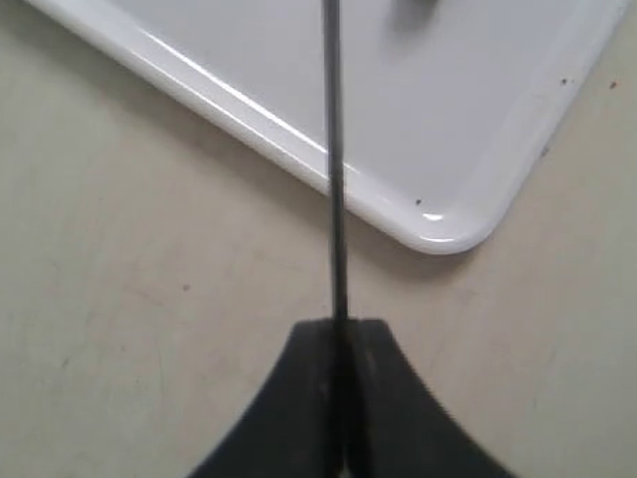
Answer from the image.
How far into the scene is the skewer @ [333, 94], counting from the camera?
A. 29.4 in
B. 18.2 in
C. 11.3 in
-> C
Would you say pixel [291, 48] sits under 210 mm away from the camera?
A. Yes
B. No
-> B
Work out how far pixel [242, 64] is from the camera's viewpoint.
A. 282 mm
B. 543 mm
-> A
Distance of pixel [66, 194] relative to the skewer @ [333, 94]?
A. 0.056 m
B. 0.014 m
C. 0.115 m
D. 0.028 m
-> C
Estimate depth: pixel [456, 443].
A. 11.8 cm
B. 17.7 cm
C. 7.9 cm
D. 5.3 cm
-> C
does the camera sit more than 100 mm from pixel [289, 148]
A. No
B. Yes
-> B
